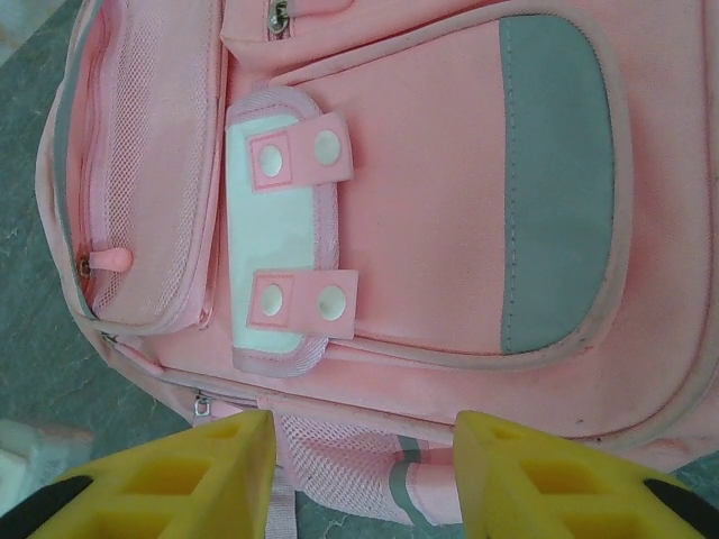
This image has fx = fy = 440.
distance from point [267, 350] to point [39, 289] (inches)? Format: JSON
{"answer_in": 16.0}
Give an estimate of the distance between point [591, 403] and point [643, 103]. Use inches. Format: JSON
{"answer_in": 3.9}
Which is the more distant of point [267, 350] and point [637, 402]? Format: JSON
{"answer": "point [267, 350]"}
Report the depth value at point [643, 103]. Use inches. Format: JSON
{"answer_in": 5.4}
